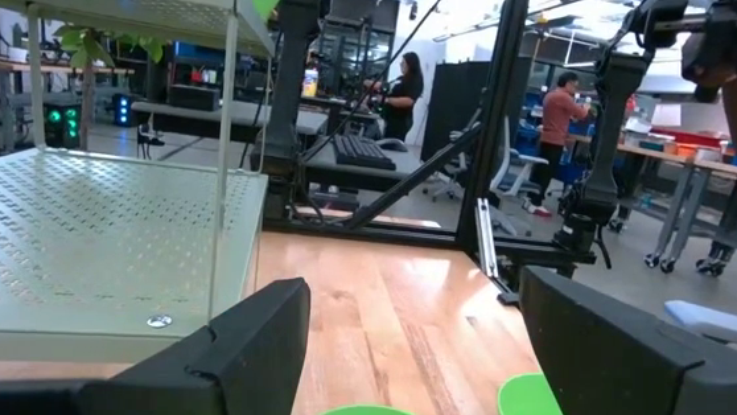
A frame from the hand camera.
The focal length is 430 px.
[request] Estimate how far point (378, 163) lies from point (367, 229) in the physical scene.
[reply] Close to 0.355 metres.
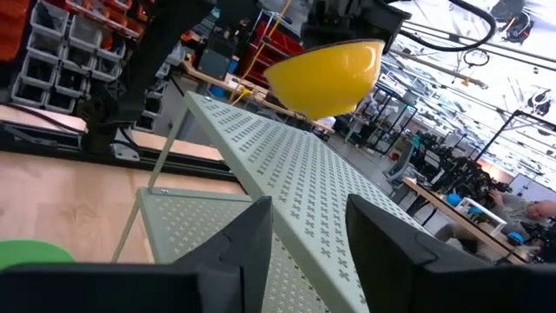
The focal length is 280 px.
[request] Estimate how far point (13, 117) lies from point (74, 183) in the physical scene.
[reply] Close to 0.216 metres.
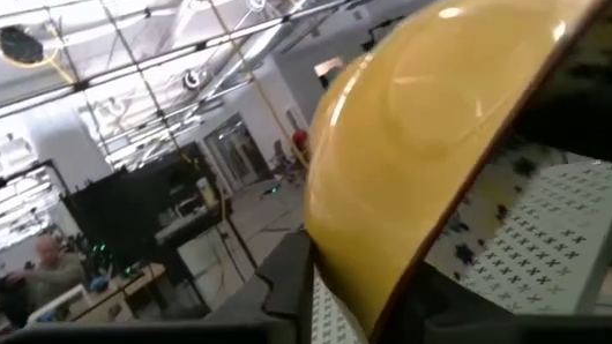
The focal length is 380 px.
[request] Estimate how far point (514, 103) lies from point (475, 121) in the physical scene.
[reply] Close to 0.007 metres.
